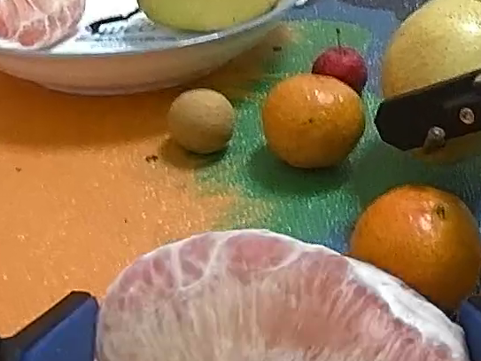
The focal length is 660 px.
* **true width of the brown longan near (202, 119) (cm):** 2.8
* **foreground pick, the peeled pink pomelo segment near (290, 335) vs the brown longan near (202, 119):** peeled pink pomelo segment
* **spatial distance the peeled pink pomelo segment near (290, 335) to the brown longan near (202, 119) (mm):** 141
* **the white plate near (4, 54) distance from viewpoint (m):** 0.261
